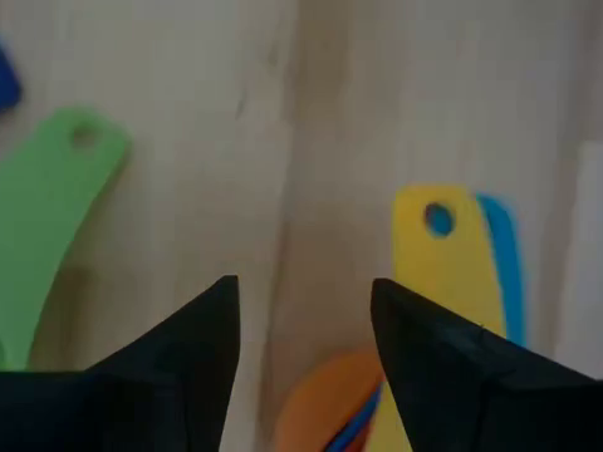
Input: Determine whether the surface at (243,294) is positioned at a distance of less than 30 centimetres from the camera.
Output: Yes.
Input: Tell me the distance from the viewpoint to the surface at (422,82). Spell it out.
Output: Seventeen centimetres.
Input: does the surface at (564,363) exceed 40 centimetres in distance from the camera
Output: No.
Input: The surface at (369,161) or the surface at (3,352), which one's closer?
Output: The surface at (3,352).
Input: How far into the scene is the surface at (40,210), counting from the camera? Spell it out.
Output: Twelve centimetres.
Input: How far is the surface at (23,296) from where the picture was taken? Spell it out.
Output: Twelve centimetres.
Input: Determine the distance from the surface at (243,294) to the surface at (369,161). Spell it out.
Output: Seven centimetres.
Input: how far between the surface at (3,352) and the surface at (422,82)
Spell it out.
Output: Eighteen centimetres.
